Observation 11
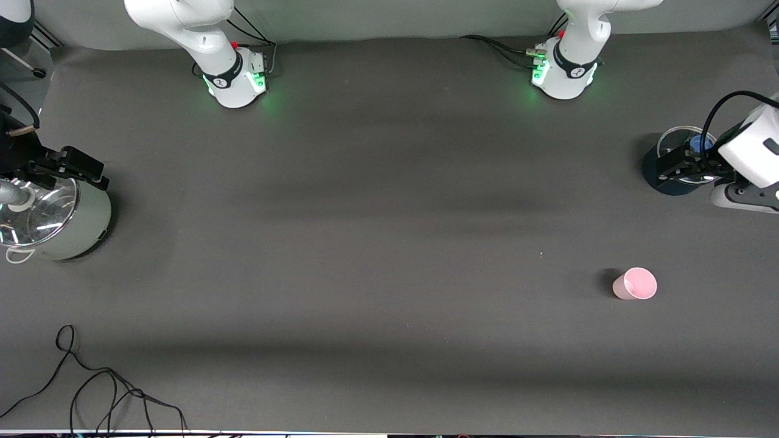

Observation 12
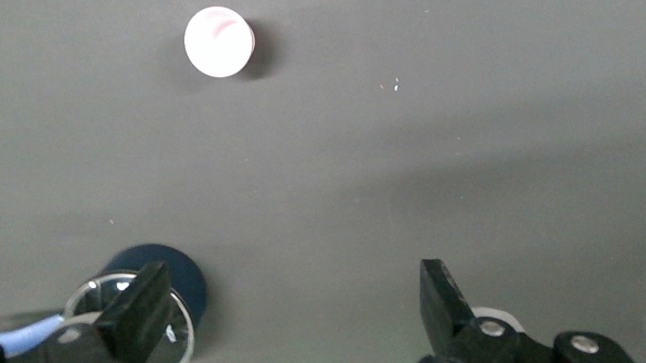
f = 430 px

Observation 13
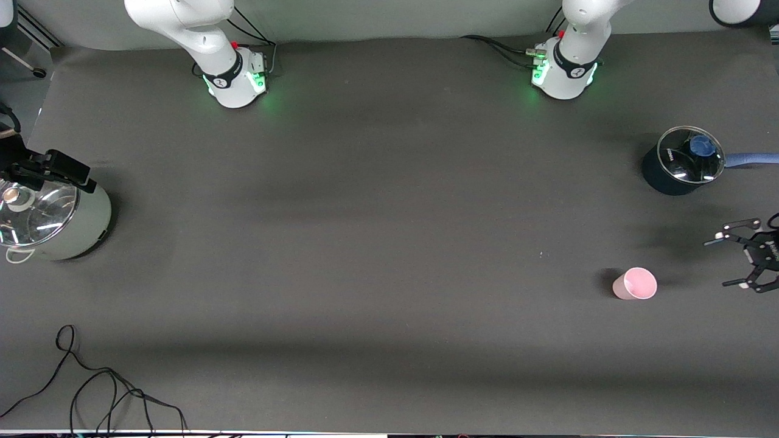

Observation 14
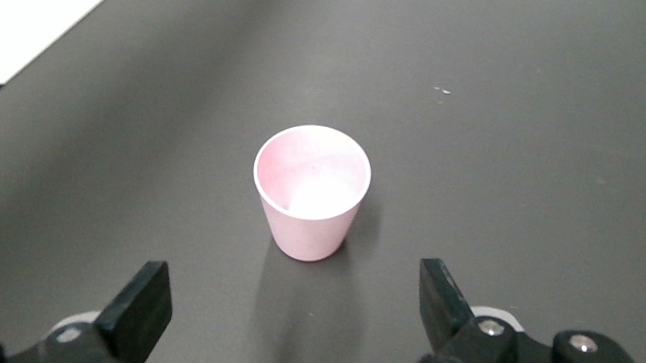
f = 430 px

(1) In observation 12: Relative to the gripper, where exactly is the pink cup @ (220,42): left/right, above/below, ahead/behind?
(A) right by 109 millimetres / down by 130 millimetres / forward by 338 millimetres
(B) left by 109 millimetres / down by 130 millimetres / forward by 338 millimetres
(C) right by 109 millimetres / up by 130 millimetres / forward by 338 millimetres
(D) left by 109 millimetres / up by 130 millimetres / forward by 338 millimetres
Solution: D
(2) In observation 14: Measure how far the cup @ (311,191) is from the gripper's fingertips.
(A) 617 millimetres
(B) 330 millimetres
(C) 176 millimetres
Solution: C
